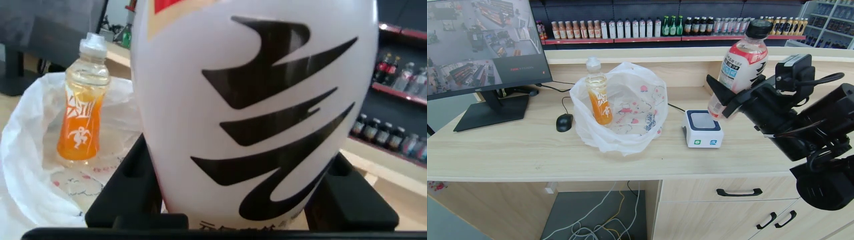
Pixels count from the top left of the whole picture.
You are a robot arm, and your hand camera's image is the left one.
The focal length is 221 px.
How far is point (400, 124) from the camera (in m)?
1.616
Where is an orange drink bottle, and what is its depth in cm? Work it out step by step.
Location: (83, 110)
Edge pixels: (78, 163), (92, 36)
Size in the image = √((92 - 78)² + (163 - 36)²) = 128 px
True size ≈ 21.9 cm
Distance from the camera = focal length · true size / size in the image = 221 · 21.9 / 128 = 37.8 cm
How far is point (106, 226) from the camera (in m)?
0.064
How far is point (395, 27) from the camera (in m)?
1.787
